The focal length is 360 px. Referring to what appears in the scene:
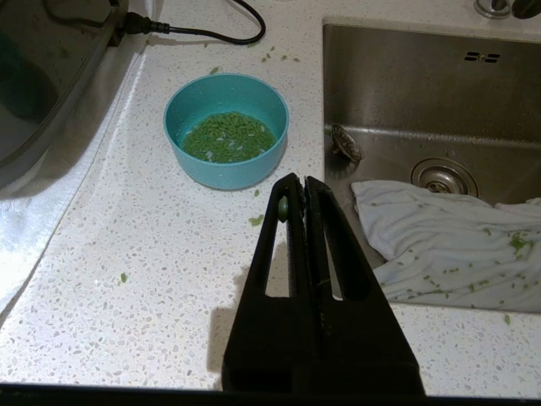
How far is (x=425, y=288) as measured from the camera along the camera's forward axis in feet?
1.49

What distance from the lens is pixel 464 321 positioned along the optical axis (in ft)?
0.87

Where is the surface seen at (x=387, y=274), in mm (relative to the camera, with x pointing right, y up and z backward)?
(148, -90, -458)

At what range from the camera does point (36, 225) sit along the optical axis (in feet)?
0.97

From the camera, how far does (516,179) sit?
0.58m

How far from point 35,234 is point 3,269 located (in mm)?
34

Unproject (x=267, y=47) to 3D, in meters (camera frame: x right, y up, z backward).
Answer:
(-0.003, 0.184, -0.428)

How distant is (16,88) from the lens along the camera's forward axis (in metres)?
0.23

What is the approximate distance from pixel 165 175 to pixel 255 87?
0.12 meters

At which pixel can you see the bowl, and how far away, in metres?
[226, 131], 0.345 metres

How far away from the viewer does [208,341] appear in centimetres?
25.7

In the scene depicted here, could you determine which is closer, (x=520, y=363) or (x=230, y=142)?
(x=520, y=363)

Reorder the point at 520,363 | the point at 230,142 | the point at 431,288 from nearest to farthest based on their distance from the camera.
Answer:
1. the point at 520,363
2. the point at 230,142
3. the point at 431,288

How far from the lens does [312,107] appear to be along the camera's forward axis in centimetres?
37.8

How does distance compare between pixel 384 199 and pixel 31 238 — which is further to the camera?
pixel 384 199

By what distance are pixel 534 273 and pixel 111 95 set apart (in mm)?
579

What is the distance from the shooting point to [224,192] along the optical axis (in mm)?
321

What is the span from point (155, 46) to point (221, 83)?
0.442ft
